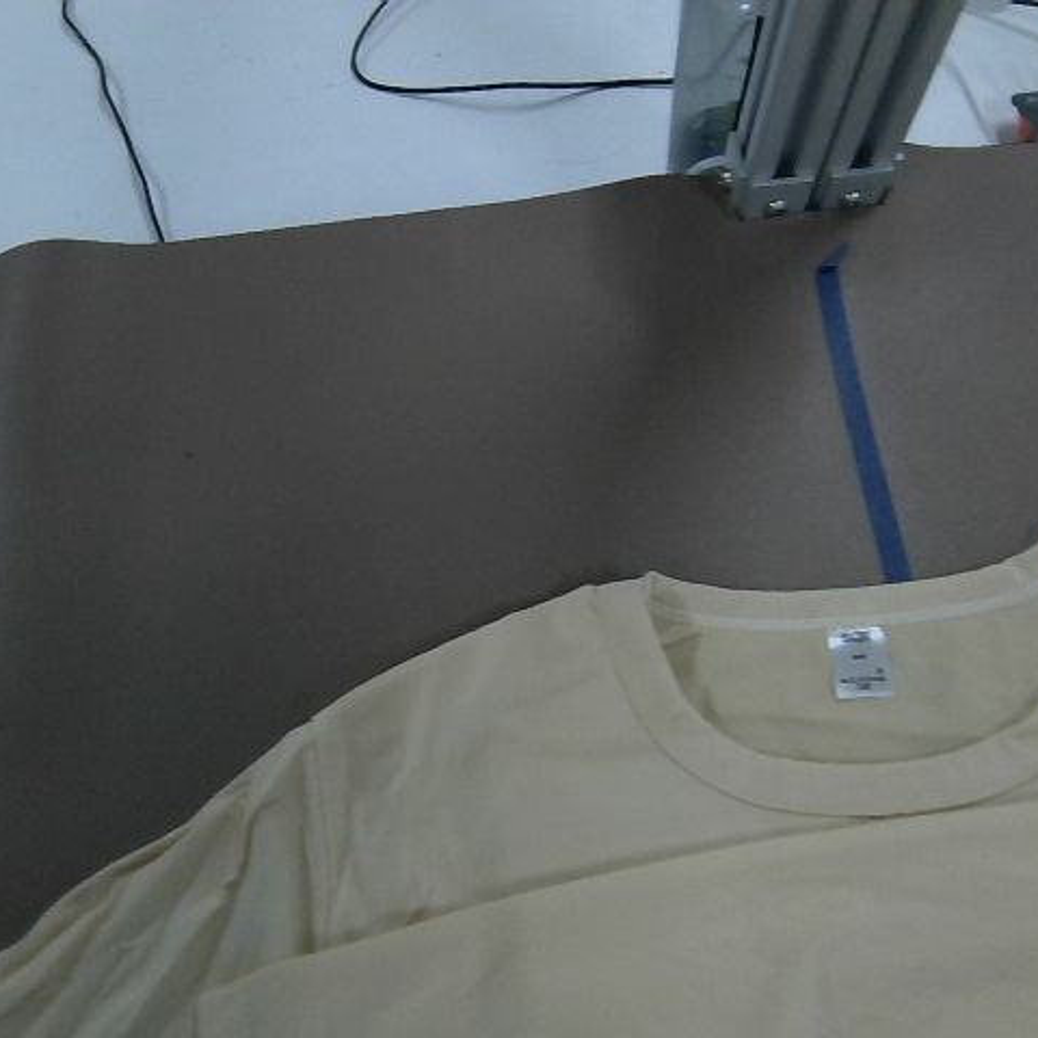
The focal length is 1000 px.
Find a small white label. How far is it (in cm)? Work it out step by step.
Position in the image: (857, 664)
Endpoints: (856, 629), (864, 699)
Size in the image = sqrt((864 - 856)**2 + (699 - 629)**2) = 70 px
Actual size ~ 2.6 cm
Distance from the camera = focal length * actual size / size in the image = 1000 * 2.6 / 70 = 37.1 cm
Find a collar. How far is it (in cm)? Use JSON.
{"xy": [874, 768], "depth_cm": 35.0}
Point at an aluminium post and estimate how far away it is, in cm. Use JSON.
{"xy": [807, 111], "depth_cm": 39.0}
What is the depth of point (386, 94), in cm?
64.8
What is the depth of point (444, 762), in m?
0.364
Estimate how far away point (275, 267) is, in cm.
46.6
